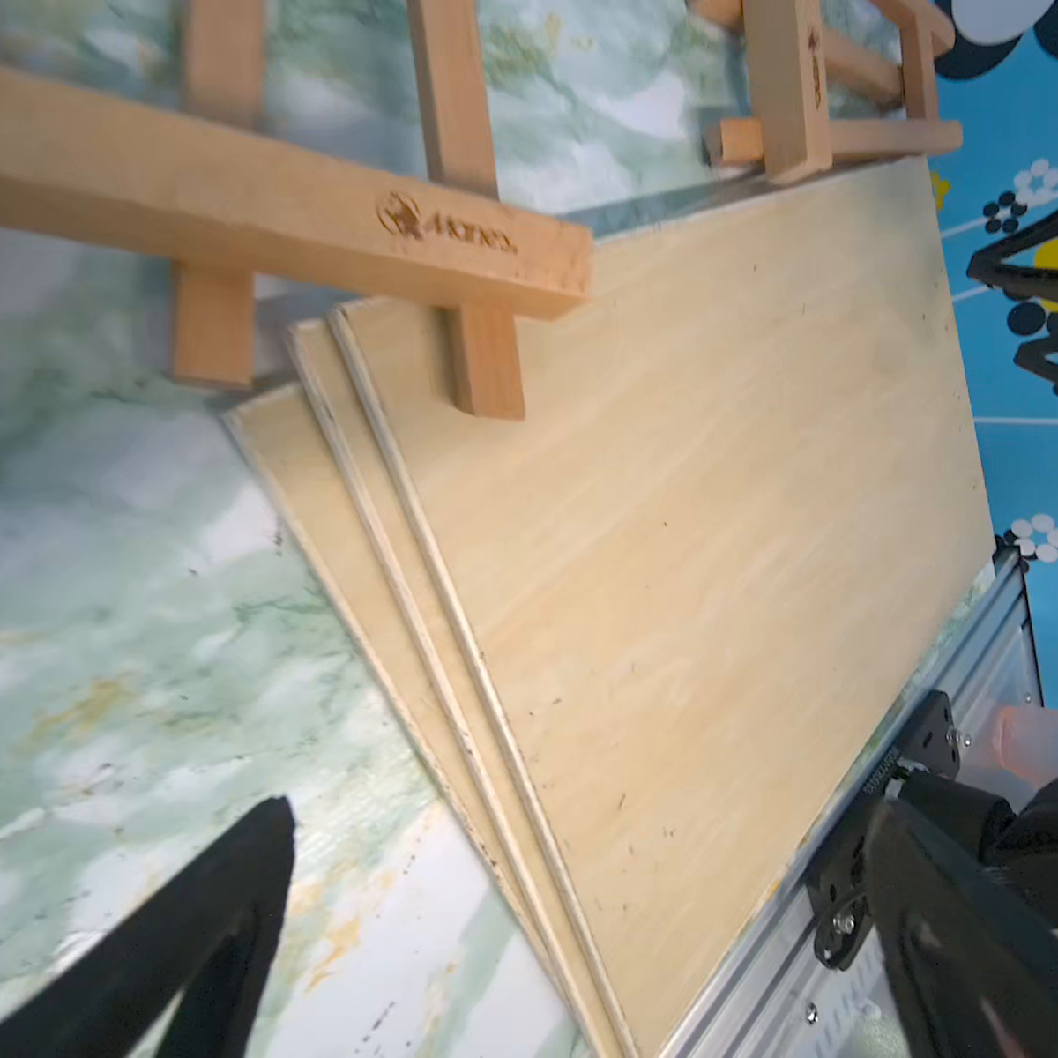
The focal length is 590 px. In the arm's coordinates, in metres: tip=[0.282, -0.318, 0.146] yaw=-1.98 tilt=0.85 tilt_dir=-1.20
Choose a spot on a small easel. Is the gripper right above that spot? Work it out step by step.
Small easel: pixel (796, 53)
Spot straight below the gripper: (329, 693)
Gap right in the picture ≈ 0.206 m
Gap up in the picture ≈ 0.279 m
Picture right, in the arm's axes = (cos(yaw), sin(yaw)) = (cos(-1.98), sin(-1.98)) = (-0.398, -0.917)
Picture up, in the arm's axes = (-sin(yaw), cos(yaw)) = (0.917, -0.398)
Move = gap right × picture right + gap up × picture up = 0.206 × (-0.398, -0.917) + 0.279 × (0.917, -0.398) = (0.174, -0.300) m
New position = tip + move = (0.282, -0.318) + (0.174, -0.300) = (0.456, -0.618) m
Distance to move = √(0.174² + (-0.300)²) = 0.347 m
Lined up (within 0.02 m)? 0.347 ≥ 0.02, so no
